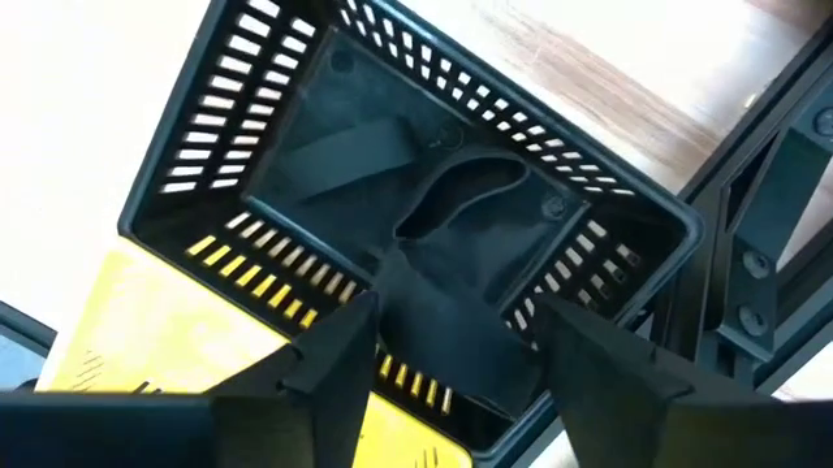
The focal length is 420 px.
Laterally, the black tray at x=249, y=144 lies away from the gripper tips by 79 millimeters to the left.
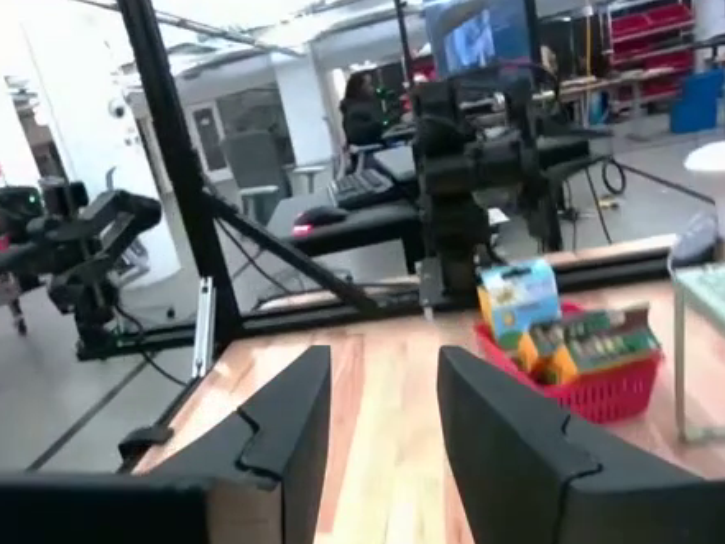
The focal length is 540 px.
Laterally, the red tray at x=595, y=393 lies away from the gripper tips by 202 millimeters to the right.
